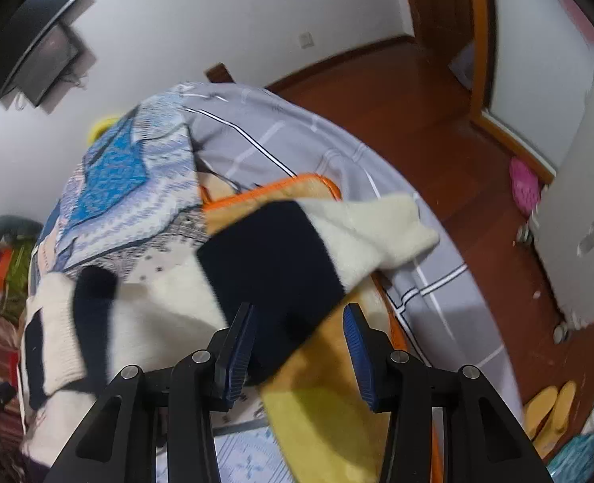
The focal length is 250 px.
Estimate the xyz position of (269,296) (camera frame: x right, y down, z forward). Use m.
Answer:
(-0.018, 0.036, 0.157)

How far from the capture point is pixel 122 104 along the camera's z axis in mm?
935

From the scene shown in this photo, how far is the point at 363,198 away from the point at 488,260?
603 mm

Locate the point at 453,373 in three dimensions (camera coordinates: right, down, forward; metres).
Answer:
(0.055, 0.046, 0.065)

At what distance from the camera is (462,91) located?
34.69 inches

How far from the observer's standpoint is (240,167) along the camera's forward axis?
29.3 centimetres

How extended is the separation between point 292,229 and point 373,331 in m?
0.104

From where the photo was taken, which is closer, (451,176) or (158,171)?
(158,171)

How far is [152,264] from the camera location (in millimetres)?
222

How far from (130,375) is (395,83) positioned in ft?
4.806

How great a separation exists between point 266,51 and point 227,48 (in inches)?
9.19

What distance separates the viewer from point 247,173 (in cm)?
28.6

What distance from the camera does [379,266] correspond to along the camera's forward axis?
6.62 inches

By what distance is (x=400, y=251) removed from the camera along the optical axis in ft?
0.584

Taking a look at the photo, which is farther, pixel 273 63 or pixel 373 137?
pixel 273 63

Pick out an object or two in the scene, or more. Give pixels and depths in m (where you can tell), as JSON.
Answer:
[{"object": "wooden floor", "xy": [445, 146], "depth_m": 0.777}, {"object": "grey checked sheet", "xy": [289, 134], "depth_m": 0.275}, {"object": "wall-mounted screen", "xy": [38, 54]}]

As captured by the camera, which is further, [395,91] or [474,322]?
[395,91]

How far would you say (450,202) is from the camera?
2.228 ft
